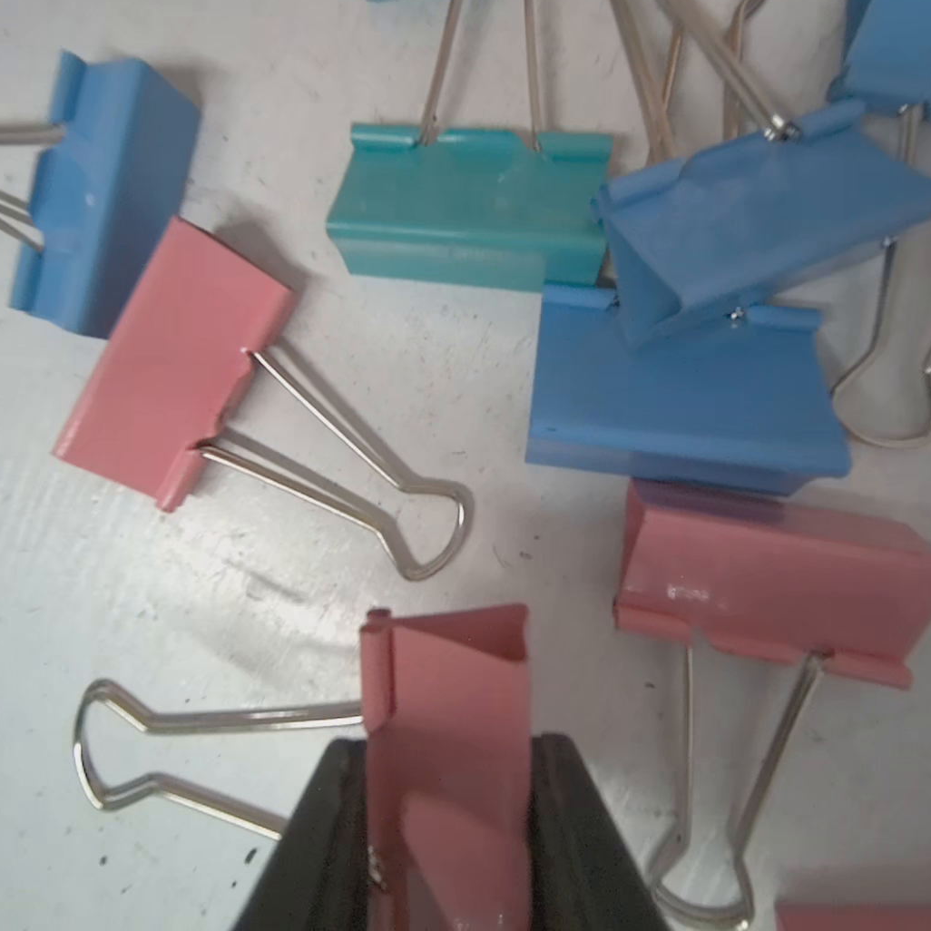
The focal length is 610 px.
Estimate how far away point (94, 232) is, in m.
0.113
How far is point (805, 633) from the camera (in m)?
0.103
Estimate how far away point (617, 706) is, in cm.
11.8
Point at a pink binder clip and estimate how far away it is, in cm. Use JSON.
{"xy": [206, 312], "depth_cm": 11.5}
